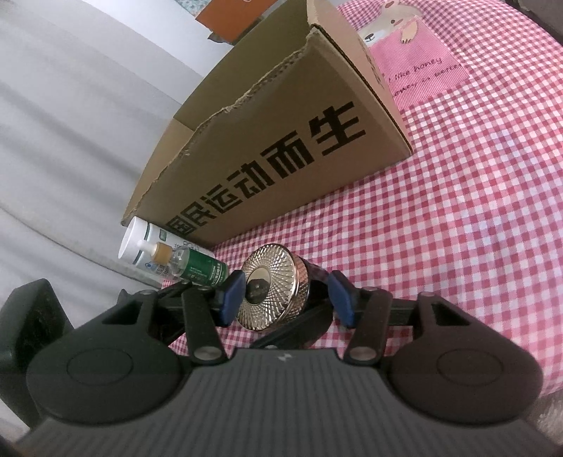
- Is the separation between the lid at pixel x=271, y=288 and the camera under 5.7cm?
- no
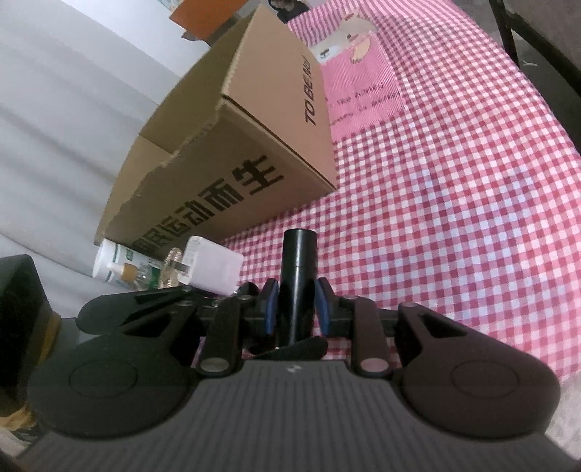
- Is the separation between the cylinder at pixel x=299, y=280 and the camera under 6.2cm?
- no
